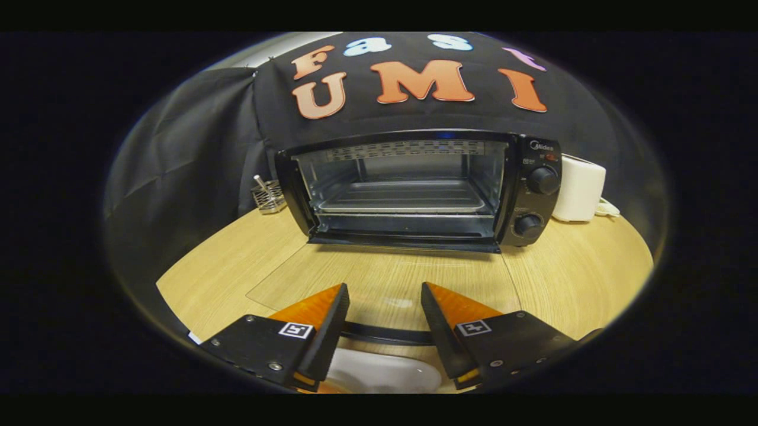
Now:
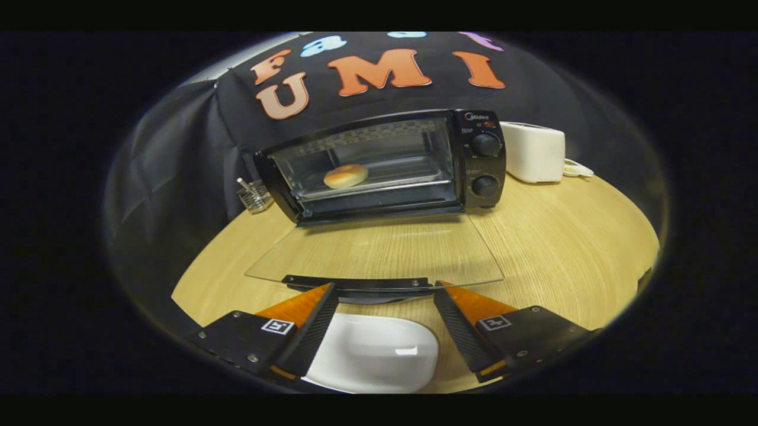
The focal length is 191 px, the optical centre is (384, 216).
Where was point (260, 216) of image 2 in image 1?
[270, 218]
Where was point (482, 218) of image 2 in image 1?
[514, 257]
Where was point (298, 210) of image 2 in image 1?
[313, 223]
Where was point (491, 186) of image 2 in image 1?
[536, 227]
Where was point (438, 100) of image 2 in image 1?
[478, 119]
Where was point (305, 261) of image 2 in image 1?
[313, 278]
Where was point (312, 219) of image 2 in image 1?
[327, 236]
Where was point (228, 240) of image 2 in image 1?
[234, 236]
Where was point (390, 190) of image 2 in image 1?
[423, 218]
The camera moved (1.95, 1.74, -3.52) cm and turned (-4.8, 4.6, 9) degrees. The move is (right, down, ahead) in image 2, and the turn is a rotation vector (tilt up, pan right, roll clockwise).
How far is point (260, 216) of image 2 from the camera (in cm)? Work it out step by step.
Same point in image 1: (270, 218)
Lens distortion: too large to triangulate
Estimated depth ≈ 49.7 cm
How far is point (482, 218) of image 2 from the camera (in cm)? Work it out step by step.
Same point in image 1: (514, 257)
Lens distortion: too large to triangulate
Estimated depth ≈ 27.9 cm
